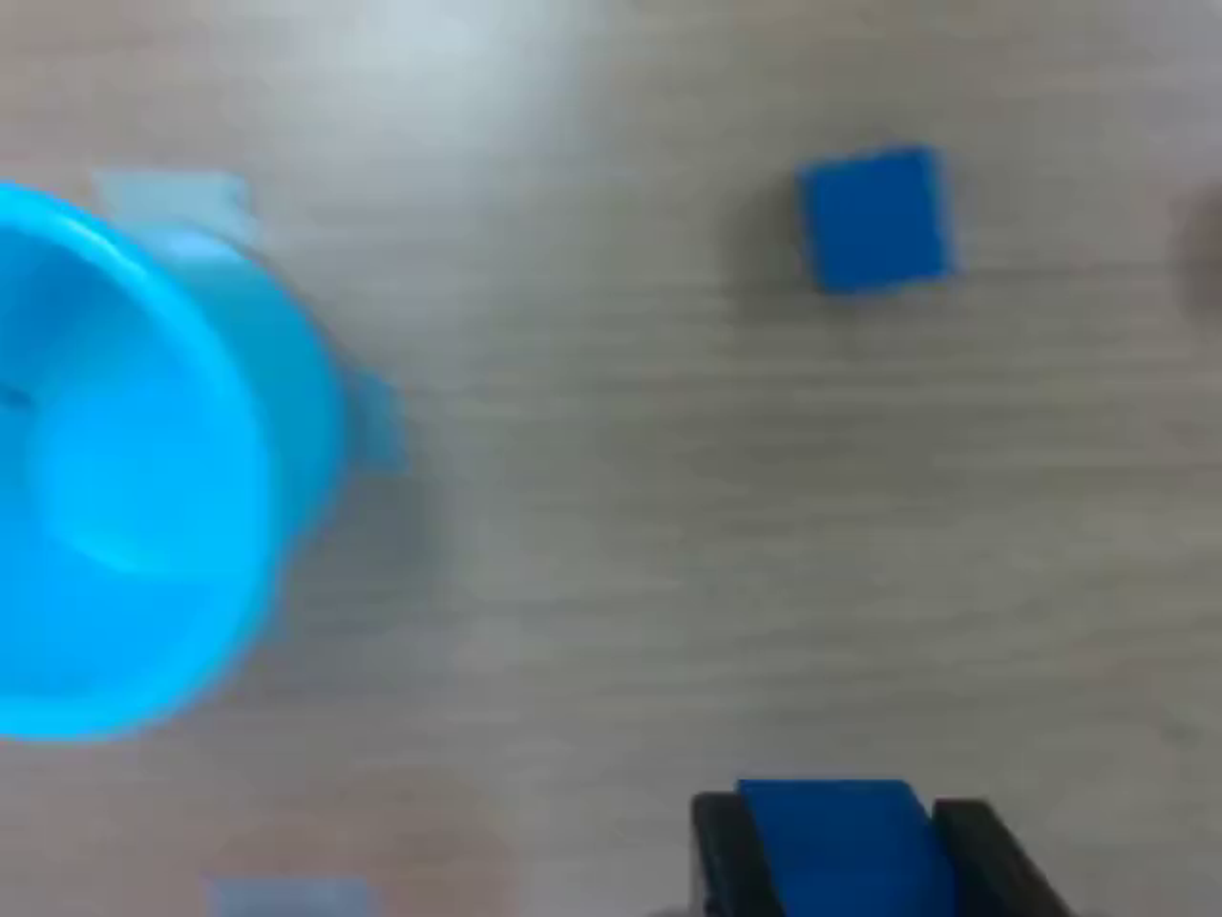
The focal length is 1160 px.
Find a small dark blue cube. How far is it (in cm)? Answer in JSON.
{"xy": [871, 209], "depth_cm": 23.3}
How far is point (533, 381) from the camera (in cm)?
27.3
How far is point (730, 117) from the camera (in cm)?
25.6
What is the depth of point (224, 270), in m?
0.252
